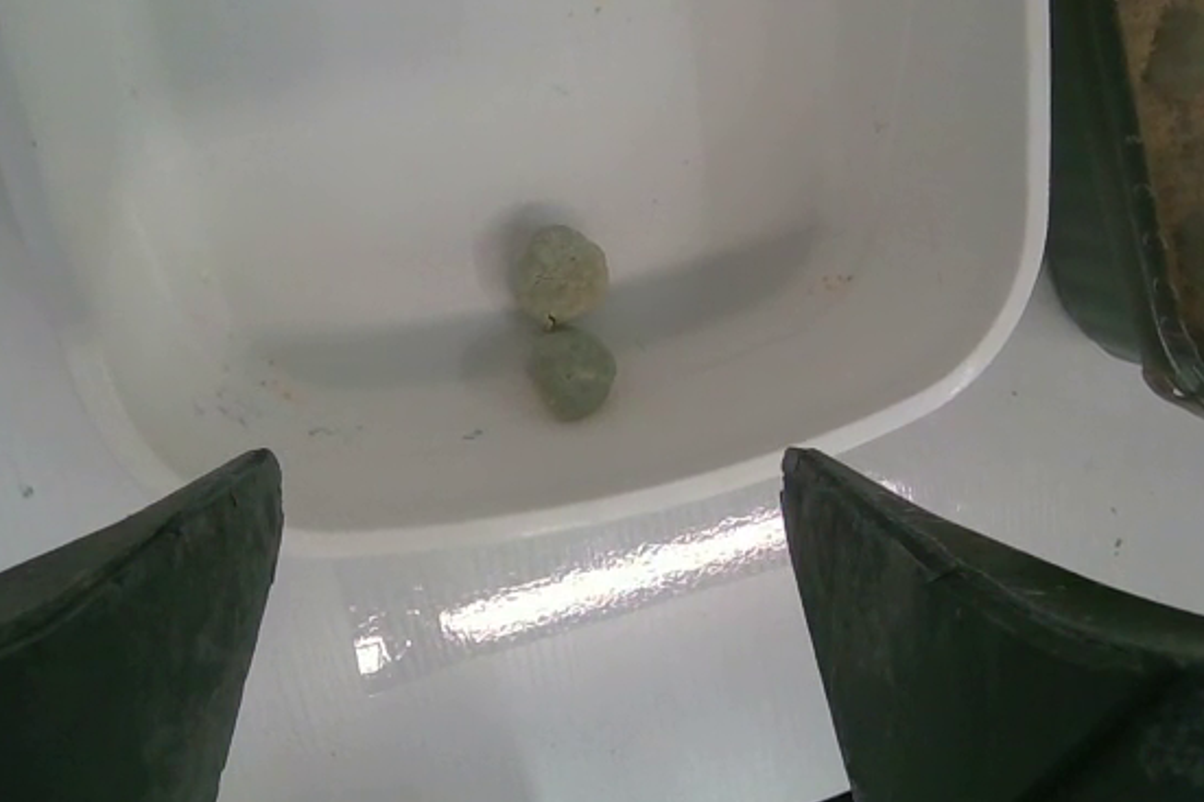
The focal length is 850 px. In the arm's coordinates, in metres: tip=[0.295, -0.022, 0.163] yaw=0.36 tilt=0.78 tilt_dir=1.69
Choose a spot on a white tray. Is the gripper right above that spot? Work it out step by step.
White tray: at (289, 77)
Going straight down, the gripper lands at: (437, 367)
Offset right in the image ≈ -0.045 m
Offset up in the image ≈ 0.095 m
Image right, in the arm's axes = (cos(yaw), sin(yaw)) = (cos(0.36), sin(0.36)) = (0.936, 0.352)
Image up, in the arm's axes = (-sin(yaw), cos(yaw)) = (-0.352, 0.936)
Move = offset right × image right + offset up × image up = -0.045 × (0.936, 0.352) + 0.095 × (-0.352, 0.936) = (-0.076, 0.073) m
Goal = tip + move = (0.295, -0.022) + (-0.076, 0.073) = (0.219, 0.051) m
Length of the move = √((-0.076)² + 0.073²) = 0.105 m
Lined up (within 0.02 m)? 0.105 ≥ 0.02, so no
